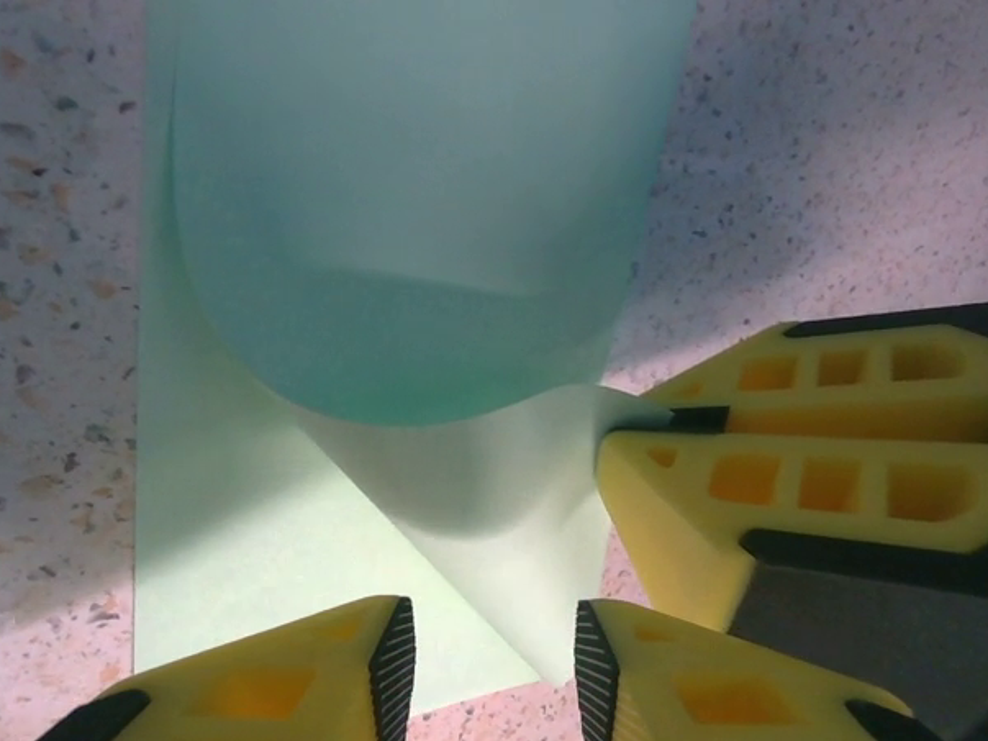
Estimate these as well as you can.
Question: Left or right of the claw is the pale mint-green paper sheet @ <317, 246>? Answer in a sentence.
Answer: With respect to the fingers, the pale mint-green paper sheet @ <317, 246> is located on the left.

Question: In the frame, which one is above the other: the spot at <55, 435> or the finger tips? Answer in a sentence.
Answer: The spot at <55, 435> appears above the finger tips in the frame.

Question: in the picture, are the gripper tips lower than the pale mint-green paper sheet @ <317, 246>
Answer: Yes.

